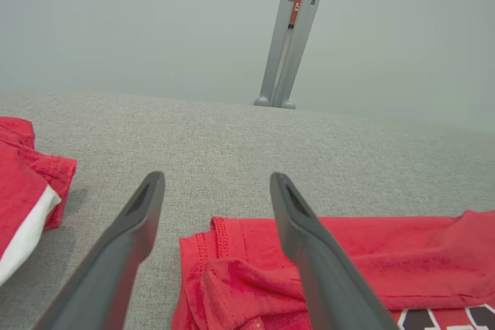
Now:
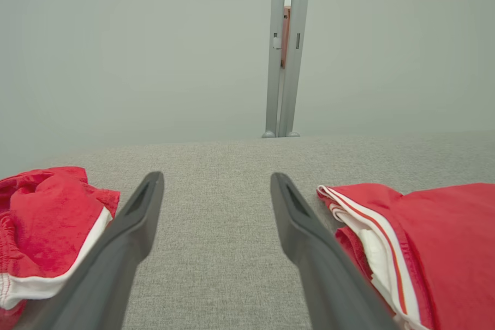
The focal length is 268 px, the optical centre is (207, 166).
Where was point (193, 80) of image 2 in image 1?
[187, 22]
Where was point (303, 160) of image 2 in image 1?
[309, 142]
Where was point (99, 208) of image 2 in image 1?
[39, 189]
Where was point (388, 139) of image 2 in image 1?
[400, 128]
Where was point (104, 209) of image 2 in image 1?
[47, 190]
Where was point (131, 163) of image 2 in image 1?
[100, 118]
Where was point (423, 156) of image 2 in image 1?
[439, 155]
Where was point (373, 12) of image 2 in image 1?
out of view
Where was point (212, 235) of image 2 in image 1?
[194, 231]
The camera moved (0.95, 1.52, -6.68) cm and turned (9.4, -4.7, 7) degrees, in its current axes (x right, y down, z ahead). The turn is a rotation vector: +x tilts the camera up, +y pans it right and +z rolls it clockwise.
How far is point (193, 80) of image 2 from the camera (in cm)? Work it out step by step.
In image 1: (187, 22)
Lens distortion: small
Corrected for the turn = (187, 22) rotated by (-9.4, 4.7, -7) degrees = (196, 77)
Shift in x = 196 − 193 = 3 px, too small to triangulate
Depth by eye ≈ 70.7 cm
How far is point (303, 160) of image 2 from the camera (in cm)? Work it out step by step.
In image 1: (309, 142)
Lens distortion: small
Corrected for the turn = (309, 142) rotated by (-9.4, 4.7, -7) degrees = (333, 172)
Shift in x = 333 − 303 = 30 px
Pixels from centre = 333 − 207 = 126 px
Depth = (focal length × move right − pixels from centre × move ahead) / shift = (268 × 0.95 − 126 × (-6.68)) / 30 = (254.6 − (-841.68)) / 30 = 1096.28 / 30 = 36.5 cm
